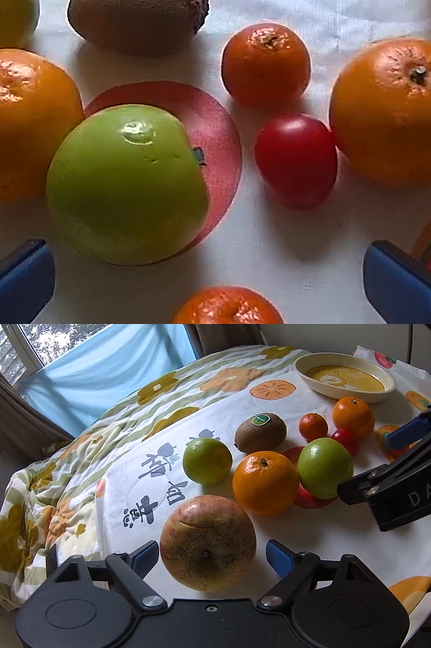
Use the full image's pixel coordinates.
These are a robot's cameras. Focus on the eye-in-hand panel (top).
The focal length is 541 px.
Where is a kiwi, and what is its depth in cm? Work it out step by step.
Position in the image: (138, 5)
Opposite edges: (68, 1), (208, 10)
Span in pixels = sqrt((208 - 68)^2 + (10 - 1)^2) = 140 px
Physical span: about 6.3 cm
Depth = focal length * physical span / span in pixels = 541 * 6.3 / 140 = 24.3 cm
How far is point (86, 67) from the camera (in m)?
0.248
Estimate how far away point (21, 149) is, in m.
0.183
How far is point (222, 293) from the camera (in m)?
0.163
